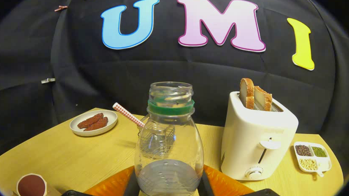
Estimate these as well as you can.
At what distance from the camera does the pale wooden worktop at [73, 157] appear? 0.261 metres
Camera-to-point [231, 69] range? 0.486 metres
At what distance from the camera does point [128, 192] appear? 0.078 metres
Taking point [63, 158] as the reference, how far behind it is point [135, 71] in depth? 0.345 metres
